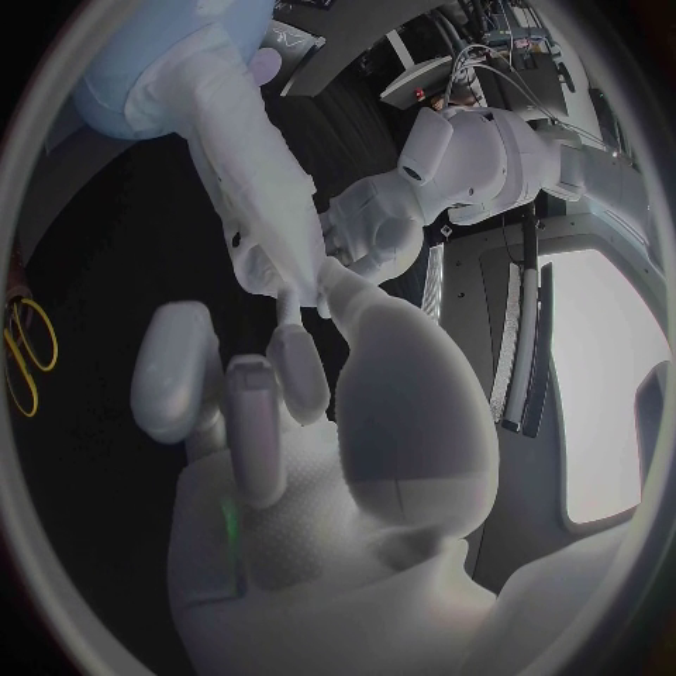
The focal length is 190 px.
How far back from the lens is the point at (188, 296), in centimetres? 45.8 centimetres
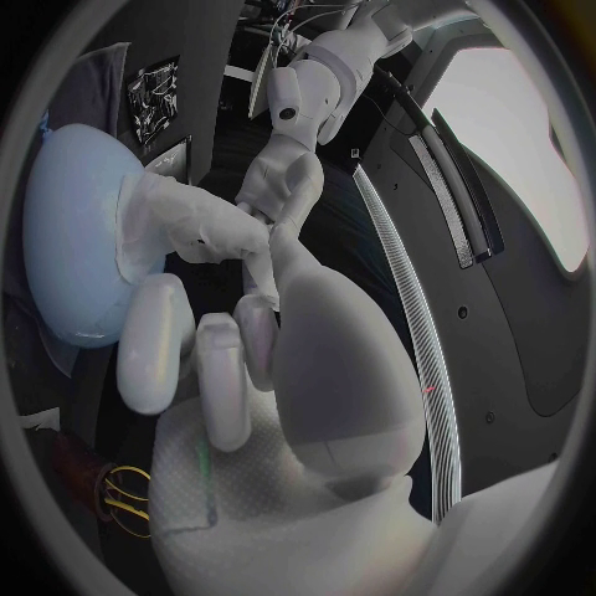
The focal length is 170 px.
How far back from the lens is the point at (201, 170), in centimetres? 50.8 centimetres
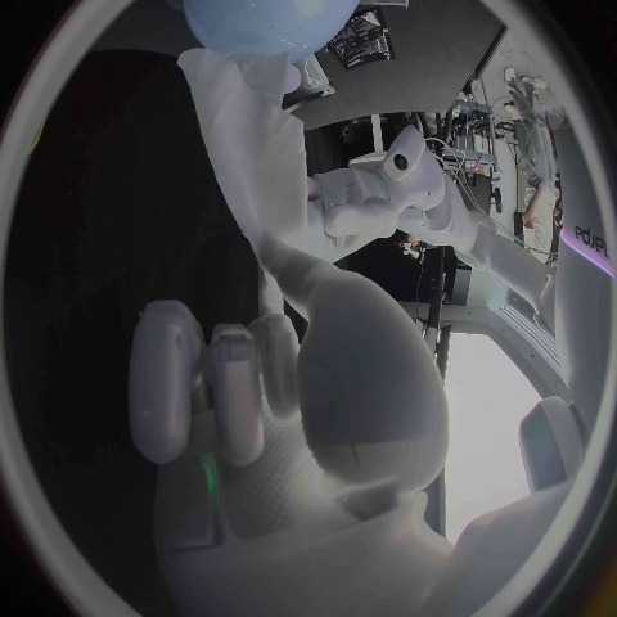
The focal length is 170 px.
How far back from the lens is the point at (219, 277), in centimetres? 64.3 centimetres
